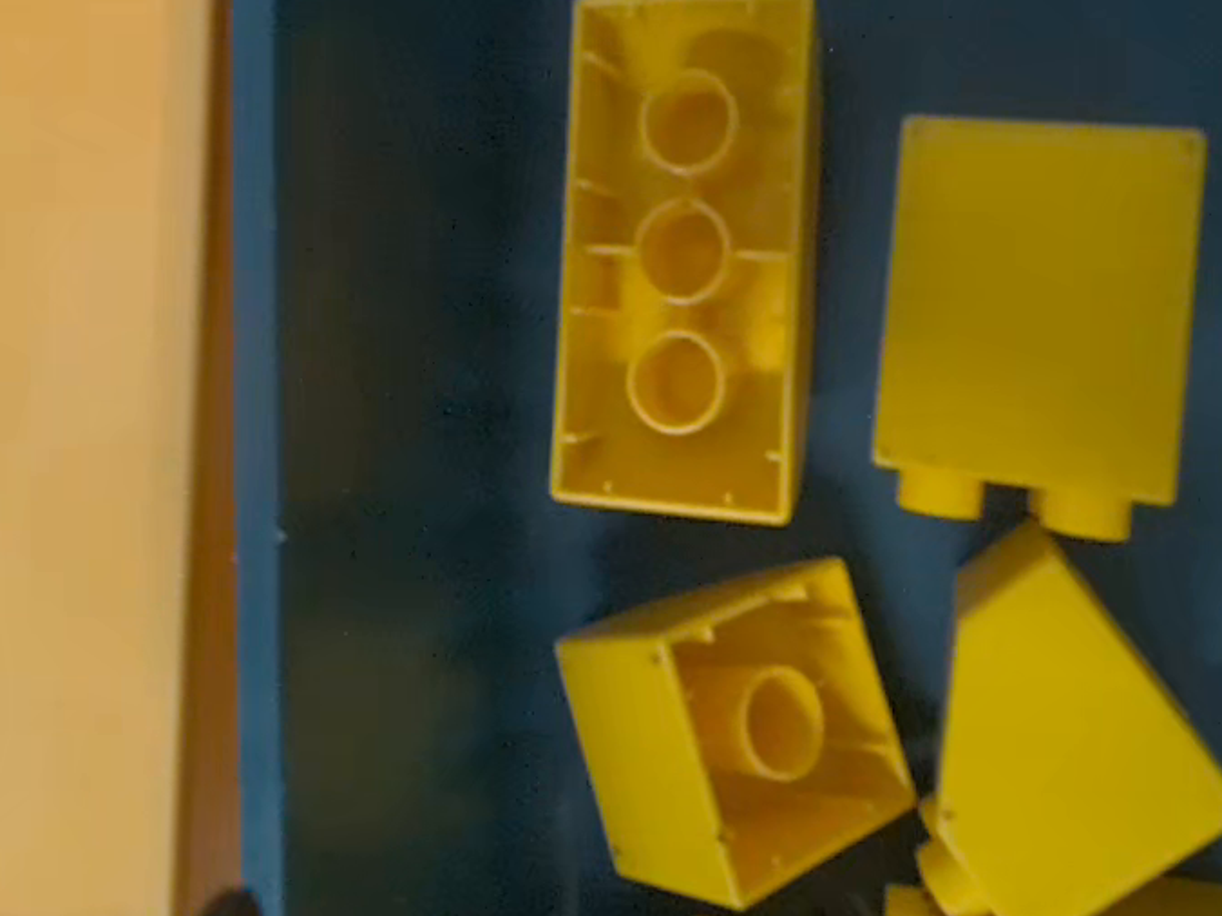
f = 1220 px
(1) For the yellow brick at (1088, 791) to end up horizontally centred in the image, which way sideways does it need to move?
[A] left
[B] right
Solution: A
(2) From this view, does the yellow brick at (1088, 791) appear narrower than 5 centimeters?
[A] No
[B] Yes
Solution: B
